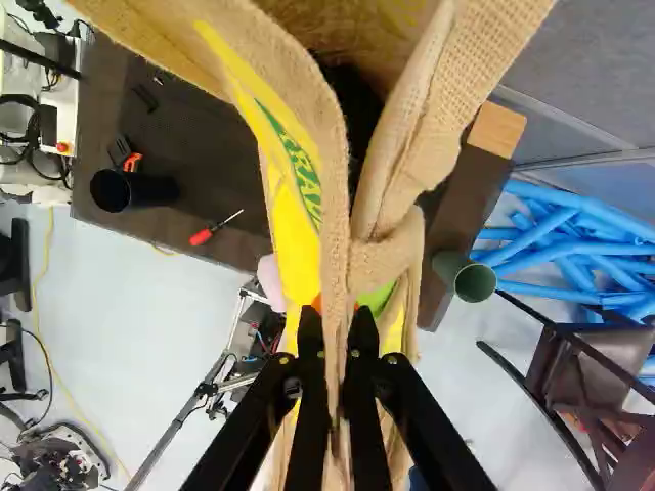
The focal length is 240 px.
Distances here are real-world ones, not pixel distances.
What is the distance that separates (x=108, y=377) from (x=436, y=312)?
6.523 ft

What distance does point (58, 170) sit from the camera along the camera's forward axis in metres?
0.76

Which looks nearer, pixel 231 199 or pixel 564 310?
pixel 231 199

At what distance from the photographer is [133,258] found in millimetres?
1320

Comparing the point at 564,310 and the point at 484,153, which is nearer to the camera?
the point at 484,153

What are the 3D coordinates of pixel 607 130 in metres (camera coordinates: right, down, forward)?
(0.623, -0.291, 0.543)

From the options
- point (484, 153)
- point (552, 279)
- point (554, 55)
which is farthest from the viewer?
point (552, 279)

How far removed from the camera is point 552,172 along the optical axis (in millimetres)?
902

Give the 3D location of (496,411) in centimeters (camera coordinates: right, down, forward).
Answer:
(98.9, 96.2, 150.5)

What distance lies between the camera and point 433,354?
1420mm

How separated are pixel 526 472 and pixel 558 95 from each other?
7.493 feet

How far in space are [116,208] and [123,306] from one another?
125.3 centimetres

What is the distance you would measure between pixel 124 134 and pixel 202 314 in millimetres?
1037

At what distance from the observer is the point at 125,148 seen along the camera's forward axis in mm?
624

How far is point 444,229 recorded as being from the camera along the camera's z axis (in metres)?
0.64

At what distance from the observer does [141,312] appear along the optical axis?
55.00 inches

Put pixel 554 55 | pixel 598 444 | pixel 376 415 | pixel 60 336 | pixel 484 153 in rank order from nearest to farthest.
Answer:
pixel 376 415 → pixel 554 55 → pixel 484 153 → pixel 598 444 → pixel 60 336

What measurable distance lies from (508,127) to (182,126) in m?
0.78

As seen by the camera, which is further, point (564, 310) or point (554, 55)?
point (564, 310)

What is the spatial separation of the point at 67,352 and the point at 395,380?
7.327ft

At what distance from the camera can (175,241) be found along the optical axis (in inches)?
26.10

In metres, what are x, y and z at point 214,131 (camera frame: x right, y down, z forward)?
(-0.296, -0.302, 0.589)

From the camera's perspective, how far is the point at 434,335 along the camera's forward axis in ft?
4.55
